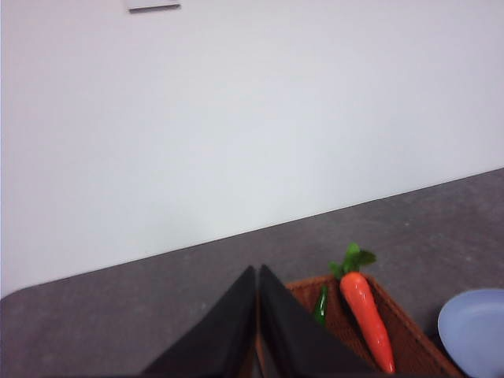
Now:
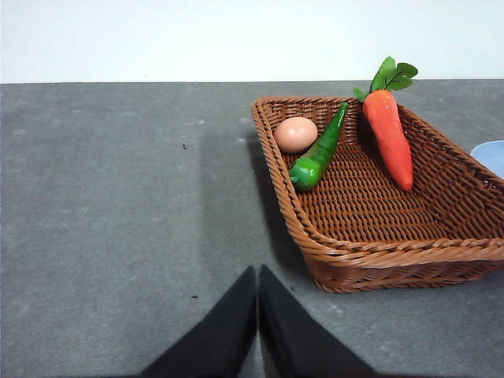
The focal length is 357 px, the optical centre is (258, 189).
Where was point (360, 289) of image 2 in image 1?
out of view
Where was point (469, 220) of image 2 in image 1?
out of view
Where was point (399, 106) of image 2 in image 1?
[370, 281]
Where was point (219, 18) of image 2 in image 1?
[203, 194]
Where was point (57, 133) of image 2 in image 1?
[81, 353]
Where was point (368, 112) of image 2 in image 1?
[345, 295]
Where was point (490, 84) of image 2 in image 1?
[447, 191]
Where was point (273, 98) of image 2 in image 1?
hidden
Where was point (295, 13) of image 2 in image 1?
[267, 176]
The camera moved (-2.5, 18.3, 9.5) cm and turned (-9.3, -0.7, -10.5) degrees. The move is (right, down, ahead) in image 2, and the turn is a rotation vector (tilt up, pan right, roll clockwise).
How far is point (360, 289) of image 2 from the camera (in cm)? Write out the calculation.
Match in image 1: out of view, so can't triangulate
Depth by eye: about 26.8 cm
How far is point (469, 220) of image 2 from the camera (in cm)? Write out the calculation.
Match in image 1: out of view, so can't triangulate
Depth by eye: about 31.8 cm
